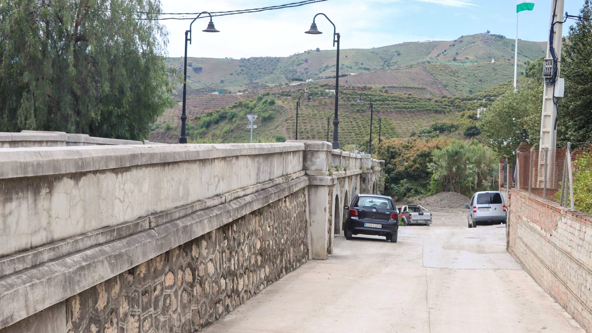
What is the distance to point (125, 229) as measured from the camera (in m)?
4.45

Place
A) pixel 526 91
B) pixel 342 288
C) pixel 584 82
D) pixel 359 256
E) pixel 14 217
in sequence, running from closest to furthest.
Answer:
pixel 14 217
pixel 342 288
pixel 359 256
pixel 584 82
pixel 526 91

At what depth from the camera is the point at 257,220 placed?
862cm

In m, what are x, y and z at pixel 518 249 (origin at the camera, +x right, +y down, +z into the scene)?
(5.87, 2.19, 15.31)

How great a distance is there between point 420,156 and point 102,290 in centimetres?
5604

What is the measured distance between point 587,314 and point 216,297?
4.71 meters

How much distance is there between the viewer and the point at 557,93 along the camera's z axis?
53.3ft

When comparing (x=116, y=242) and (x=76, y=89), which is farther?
(x=76, y=89)

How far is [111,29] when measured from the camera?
23203 millimetres

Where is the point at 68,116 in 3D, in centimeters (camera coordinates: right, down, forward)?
(-855, -189, 2181)

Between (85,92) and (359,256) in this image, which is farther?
(85,92)

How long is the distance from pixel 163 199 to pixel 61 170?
1.79 meters

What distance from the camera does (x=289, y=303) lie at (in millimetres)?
8133

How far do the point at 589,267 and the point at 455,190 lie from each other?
156ft

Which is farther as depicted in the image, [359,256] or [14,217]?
[359,256]

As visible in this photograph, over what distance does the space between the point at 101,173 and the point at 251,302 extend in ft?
14.2

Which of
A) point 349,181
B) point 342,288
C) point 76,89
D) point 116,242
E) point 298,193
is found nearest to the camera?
point 116,242

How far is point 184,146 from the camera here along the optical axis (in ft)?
19.7

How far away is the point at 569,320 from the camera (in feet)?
26.7

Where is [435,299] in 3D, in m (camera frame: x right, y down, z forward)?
(2.27, 2.15, 9.41)

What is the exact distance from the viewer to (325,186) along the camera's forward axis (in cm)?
1341

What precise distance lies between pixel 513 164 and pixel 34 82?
758 inches

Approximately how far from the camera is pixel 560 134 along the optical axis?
19203mm
